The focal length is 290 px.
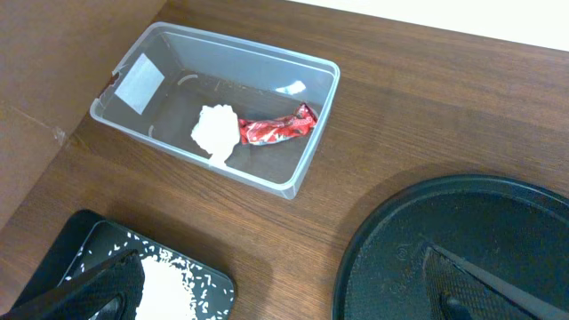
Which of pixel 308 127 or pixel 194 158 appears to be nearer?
pixel 194 158

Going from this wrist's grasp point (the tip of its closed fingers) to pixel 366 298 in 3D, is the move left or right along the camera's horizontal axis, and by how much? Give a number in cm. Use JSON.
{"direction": "right", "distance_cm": 10.0}

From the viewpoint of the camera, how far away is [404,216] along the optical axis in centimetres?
38.3

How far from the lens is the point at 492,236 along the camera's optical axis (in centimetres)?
35.9

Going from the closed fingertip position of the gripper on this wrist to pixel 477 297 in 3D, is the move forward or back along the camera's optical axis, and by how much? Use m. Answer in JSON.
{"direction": "back", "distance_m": 0.026}

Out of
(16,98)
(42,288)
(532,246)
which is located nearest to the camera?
(532,246)

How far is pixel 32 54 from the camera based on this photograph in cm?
42.8

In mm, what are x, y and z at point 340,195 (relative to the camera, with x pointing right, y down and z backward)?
(77, 48, -410)

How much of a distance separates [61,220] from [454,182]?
1.925 ft

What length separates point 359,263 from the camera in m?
0.367

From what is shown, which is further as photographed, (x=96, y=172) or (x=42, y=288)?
(x=96, y=172)

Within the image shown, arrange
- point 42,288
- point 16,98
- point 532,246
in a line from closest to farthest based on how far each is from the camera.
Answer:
point 532,246, point 42,288, point 16,98

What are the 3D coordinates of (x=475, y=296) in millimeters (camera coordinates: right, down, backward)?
(47, 33, -70)

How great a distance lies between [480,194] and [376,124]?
169 millimetres

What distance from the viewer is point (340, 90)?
1.571 ft

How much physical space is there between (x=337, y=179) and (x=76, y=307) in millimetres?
375

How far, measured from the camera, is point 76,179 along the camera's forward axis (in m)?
0.478

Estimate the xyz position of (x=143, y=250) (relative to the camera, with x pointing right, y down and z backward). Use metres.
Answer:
(-0.205, 0.129, -0.414)

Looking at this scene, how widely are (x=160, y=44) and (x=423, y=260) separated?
510mm

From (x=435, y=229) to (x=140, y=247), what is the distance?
409mm

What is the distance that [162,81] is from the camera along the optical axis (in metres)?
0.506

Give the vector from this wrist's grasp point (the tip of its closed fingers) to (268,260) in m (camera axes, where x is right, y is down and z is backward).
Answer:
(-0.022, 0.100, -0.293)

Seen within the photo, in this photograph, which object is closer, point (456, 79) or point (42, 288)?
point (42, 288)

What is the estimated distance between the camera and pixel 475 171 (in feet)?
1.311

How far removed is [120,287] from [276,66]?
1.268 feet

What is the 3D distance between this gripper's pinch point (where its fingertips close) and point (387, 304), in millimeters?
314

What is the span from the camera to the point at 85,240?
43.0 centimetres
